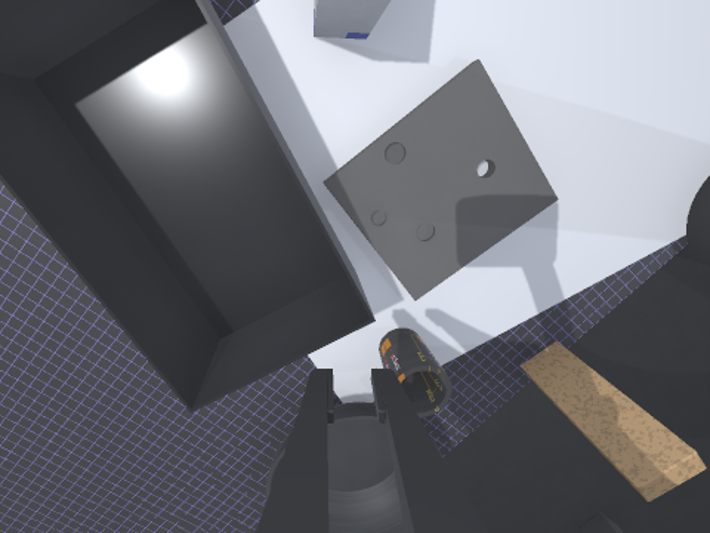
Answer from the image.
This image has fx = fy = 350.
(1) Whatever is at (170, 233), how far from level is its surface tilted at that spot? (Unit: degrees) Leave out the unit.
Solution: 0
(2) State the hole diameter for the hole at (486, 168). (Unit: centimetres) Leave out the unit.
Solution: 1.2
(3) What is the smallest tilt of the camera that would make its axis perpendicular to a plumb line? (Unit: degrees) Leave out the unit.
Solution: 68
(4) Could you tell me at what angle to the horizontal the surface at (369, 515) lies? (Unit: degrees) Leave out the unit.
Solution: 54
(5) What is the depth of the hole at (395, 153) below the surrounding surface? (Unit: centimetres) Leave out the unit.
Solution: 0.4
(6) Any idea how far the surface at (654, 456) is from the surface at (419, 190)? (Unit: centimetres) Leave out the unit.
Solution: 18.9
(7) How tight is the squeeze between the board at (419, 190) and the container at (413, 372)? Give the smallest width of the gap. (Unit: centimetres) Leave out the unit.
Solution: 2.5
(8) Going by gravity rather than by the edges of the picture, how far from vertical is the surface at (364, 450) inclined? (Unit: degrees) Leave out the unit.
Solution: 90
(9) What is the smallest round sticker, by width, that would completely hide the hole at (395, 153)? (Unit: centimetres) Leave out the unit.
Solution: 1.3
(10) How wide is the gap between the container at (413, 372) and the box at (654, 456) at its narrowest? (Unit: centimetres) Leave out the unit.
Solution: 8.0
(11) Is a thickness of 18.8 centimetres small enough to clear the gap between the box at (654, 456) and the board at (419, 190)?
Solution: no
